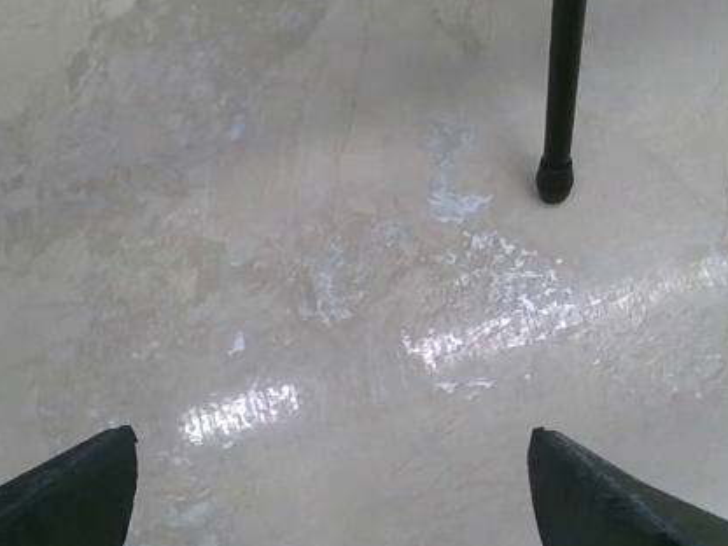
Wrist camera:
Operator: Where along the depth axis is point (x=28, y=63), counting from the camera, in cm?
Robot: 39.1 cm.
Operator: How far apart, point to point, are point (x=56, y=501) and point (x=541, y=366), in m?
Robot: 0.276 m.
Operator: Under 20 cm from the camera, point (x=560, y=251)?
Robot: Nope.
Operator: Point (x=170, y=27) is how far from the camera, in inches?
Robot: 15.5 in.
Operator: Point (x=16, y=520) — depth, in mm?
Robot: 93 mm.
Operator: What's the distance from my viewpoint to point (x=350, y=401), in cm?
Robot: 34.3 cm.
